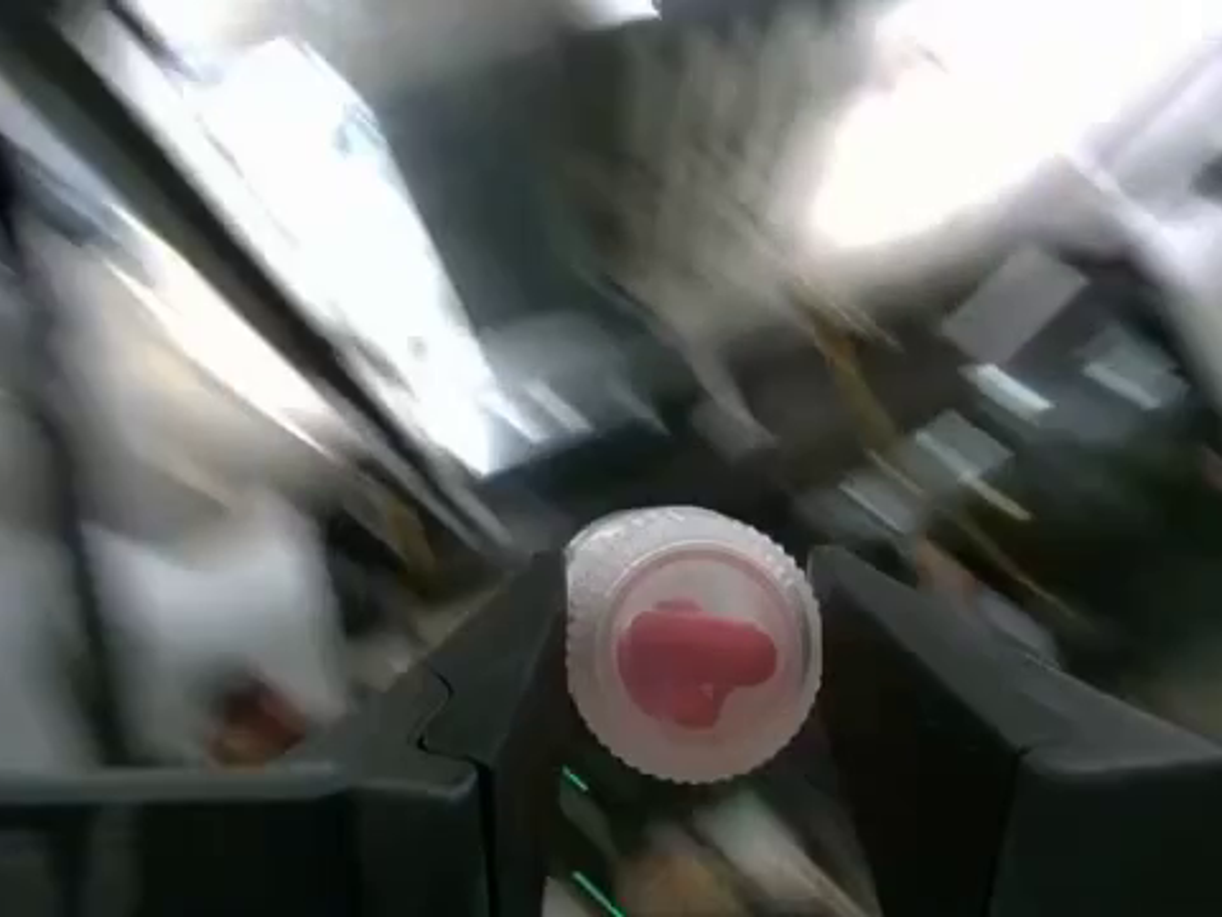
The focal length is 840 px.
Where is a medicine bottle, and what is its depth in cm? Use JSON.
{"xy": [688, 643], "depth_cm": 9.5}
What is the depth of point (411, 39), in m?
1.891
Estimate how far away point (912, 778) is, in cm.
7.6
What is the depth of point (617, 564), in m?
0.097
